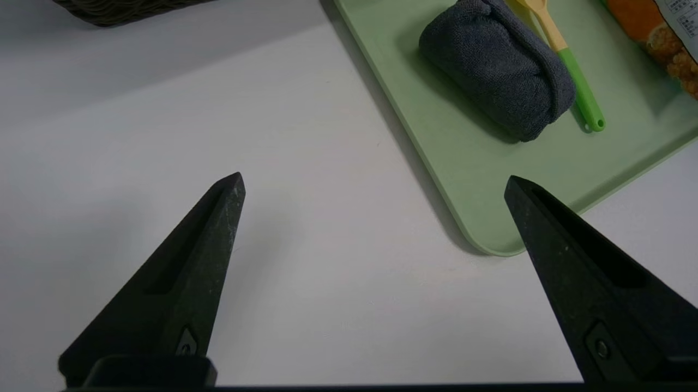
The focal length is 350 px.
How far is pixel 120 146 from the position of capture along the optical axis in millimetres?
230

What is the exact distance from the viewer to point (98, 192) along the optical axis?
0.222 metres

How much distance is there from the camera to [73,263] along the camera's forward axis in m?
0.211

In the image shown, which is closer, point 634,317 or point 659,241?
point 634,317

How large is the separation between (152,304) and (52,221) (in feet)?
0.661

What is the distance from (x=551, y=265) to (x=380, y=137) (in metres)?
0.184

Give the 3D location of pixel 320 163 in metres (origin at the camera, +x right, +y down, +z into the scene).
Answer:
(-0.020, -0.025, 0.253)

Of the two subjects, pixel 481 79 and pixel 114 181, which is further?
pixel 481 79

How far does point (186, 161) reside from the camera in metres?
0.236

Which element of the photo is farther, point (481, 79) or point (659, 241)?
point (659, 241)

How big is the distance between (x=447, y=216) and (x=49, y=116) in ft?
0.915

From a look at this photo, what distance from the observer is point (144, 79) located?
24.3cm

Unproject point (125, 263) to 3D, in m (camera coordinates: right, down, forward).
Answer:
(-0.138, 0.040, 0.217)

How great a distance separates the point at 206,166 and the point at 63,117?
0.096 metres

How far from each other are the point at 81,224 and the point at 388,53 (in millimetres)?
247

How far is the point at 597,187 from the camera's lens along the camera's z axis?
0.290 meters

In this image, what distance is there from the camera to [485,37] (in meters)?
0.244

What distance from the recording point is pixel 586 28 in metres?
0.325

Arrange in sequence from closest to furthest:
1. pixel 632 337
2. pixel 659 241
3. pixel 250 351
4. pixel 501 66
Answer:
pixel 632 337 → pixel 250 351 → pixel 501 66 → pixel 659 241

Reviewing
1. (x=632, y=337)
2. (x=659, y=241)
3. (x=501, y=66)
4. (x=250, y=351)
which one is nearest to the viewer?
(x=632, y=337)

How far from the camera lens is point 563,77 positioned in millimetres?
241

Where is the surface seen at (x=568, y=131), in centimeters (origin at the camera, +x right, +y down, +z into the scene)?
(18.7, -5.7, 29.7)

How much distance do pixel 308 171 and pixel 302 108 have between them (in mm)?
49
